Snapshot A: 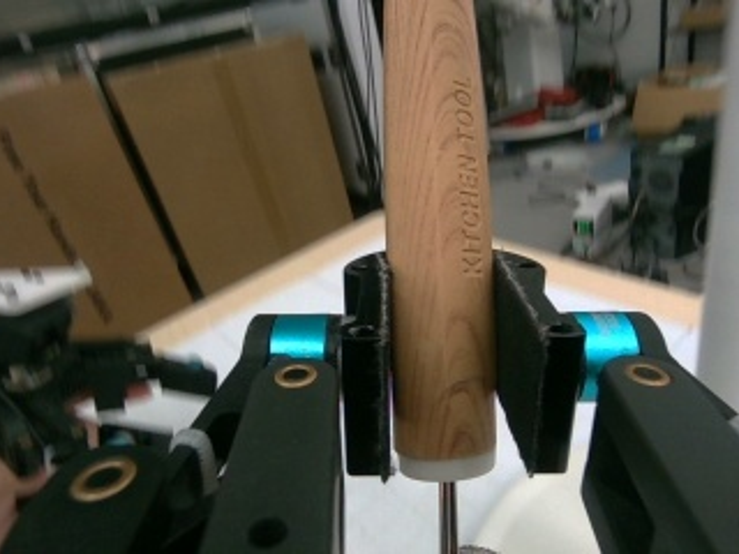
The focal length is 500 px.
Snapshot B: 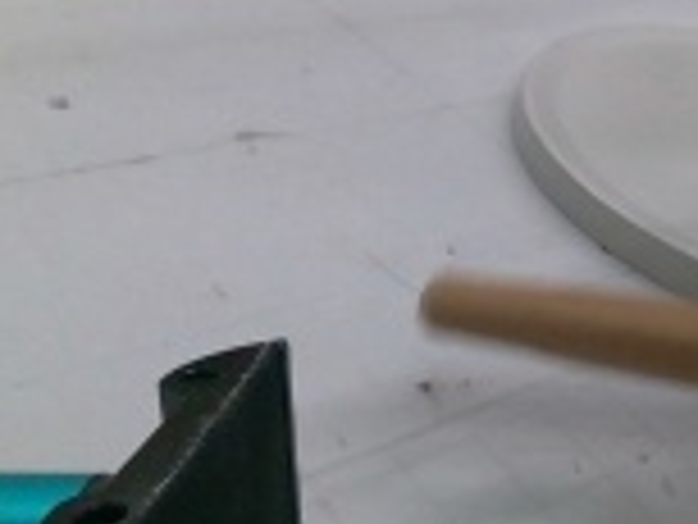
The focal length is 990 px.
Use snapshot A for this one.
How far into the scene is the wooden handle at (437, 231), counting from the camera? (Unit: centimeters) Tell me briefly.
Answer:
I'd estimate 8 cm.
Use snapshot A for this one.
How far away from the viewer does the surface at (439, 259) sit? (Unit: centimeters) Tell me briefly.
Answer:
About 8 cm from the camera.
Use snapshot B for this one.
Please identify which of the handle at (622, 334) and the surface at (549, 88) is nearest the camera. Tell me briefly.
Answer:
The handle at (622, 334) sits closer.
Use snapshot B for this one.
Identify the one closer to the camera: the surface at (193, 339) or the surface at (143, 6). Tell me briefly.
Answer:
The surface at (193, 339) is the nearer one.
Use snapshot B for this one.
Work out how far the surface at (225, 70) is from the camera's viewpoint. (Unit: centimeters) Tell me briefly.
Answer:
36 cm.
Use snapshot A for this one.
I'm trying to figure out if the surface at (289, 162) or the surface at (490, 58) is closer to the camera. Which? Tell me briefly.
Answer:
The surface at (289, 162), by the look of it.
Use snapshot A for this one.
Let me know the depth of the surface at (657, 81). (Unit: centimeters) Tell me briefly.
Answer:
Around 221 cm.
